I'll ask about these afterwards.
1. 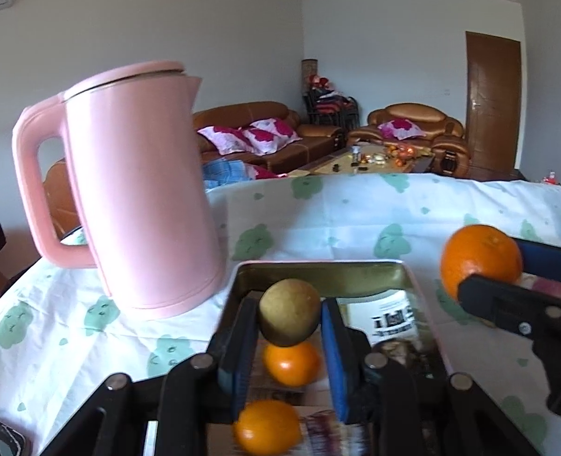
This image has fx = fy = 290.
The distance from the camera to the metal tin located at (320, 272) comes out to 24.6 cm.
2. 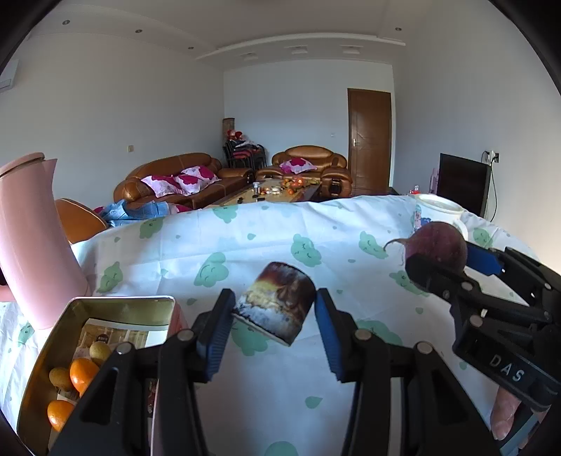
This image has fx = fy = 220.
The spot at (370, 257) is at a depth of 32.0 cm.
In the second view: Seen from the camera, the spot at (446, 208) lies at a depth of 28.4 cm.
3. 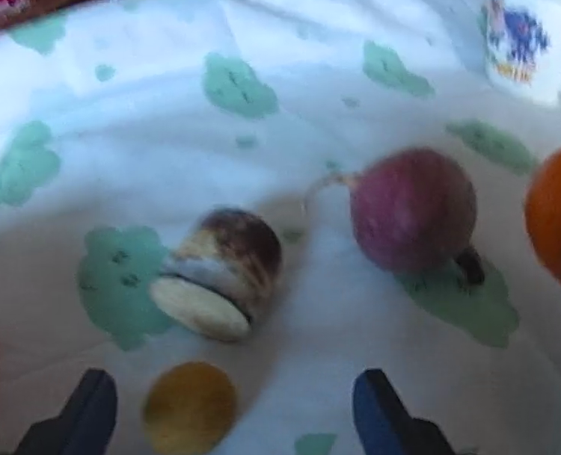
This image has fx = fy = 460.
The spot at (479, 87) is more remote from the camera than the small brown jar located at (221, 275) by 19.1 cm.
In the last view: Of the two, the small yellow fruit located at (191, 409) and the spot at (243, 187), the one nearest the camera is the small yellow fruit located at (191, 409).
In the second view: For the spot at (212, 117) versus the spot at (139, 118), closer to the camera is the spot at (139, 118).
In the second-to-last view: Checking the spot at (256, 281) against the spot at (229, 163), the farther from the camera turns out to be the spot at (229, 163).
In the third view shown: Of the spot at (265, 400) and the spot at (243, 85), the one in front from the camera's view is the spot at (265, 400).
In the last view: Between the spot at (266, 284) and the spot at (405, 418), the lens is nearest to the spot at (405, 418).
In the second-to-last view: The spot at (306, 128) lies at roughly 377.6 cm from the camera.
